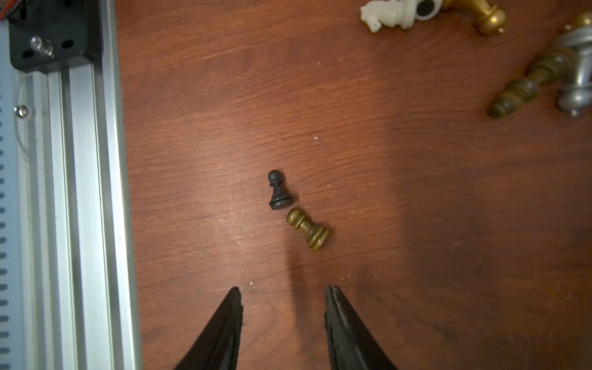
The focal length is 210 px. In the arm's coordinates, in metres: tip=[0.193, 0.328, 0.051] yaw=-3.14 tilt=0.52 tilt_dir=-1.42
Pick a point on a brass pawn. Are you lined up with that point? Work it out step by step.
Brass pawn: pixel (309, 229)
Where the gripper would land: (294, 268)
Error right in the picture ≈ 0.010 m
Error up in the picture ≈ 0.025 m
Picture right, in the arm's axes = (cos(yaw), sin(yaw)) = (cos(-3.14), sin(-3.14)) = (-1.000, -0.002)
Picture up, in the arm's axes = (-sin(yaw), cos(yaw)) = (0.002, -1.000)
Move = error right × picture right + error up × picture up = 0.010 × (-1.000, -0.002) + 0.025 × (0.002, -1.000) = (-0.010, -0.025) m
Target = tip + move = (0.193, 0.328) + (-0.010, -0.025) = (0.183, 0.303) m
Length of the move = √((-0.010)² + (-0.025)²) = 0.027 m
Lined up (within 0.02 m)? 0.027 ≥ 0.02, so no
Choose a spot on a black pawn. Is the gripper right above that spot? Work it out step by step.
Black pawn: pixel (278, 190)
Where the gripper would land: (294, 268)
Error right in the picture ≈ -0.010 m
Error up in the picture ≈ 0.048 m
Picture right, in the arm's axes = (cos(yaw), sin(yaw)) = (cos(-3.14), sin(-3.14)) = (-1.000, -0.002)
Picture up, in the arm's axes = (-sin(yaw), cos(yaw)) = (0.002, -1.000)
Move = error right × picture right + error up × picture up = -0.010 × (-1.000, -0.002) + 0.048 × (0.002, -1.000) = (0.010, -0.048) m
Target = tip + move = (0.193, 0.328) + (0.010, -0.048) = (0.203, 0.280) m
Length of the move = √(0.010² + (-0.048)²) = 0.049 m
Lined up (within 0.02 m)? 0.049 ≥ 0.02, so no
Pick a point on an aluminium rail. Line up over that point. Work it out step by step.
Aluminium rail: pixel (80, 192)
Where the gripper would land: (294, 268)
Error right in the picture ≈ -0.168 m
Error up in the picture ≈ 0.045 m
Picture right, in the arm's axes = (cos(yaw), sin(yaw)) = (cos(-3.14), sin(-3.14)) = (-1.000, -0.002)
Picture up, in the arm's axes = (-sin(yaw), cos(yaw)) = (0.002, -1.000)
Move = error right × picture right + error up × picture up = -0.168 × (-1.000, -0.002) + 0.045 × (0.002, -1.000) = (0.168, -0.045) m
Target = tip + move = (0.193, 0.328) + (0.168, -0.045) = (0.361, 0.283) m
Length of the move = √(0.168² + (-0.045)²) = 0.174 m
Already lined up (within 0.02 m)? 0.174 ≥ 0.02, so no
